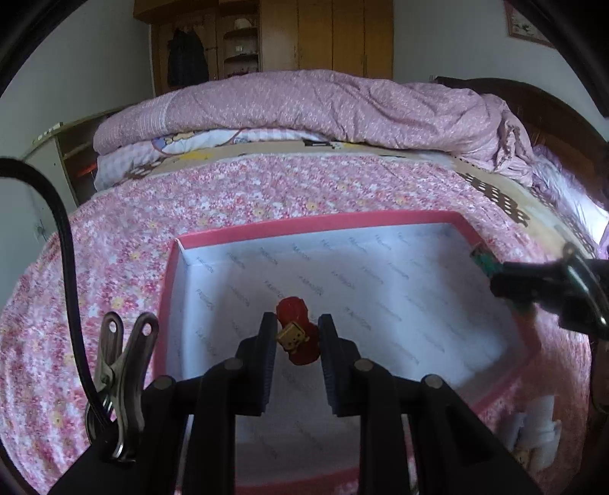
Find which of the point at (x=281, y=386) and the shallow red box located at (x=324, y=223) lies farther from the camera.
the shallow red box located at (x=324, y=223)
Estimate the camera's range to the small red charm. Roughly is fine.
approximately 11 centimeters
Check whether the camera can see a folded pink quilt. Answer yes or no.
yes
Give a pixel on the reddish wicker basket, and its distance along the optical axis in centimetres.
I don't see any reddish wicker basket in this image.
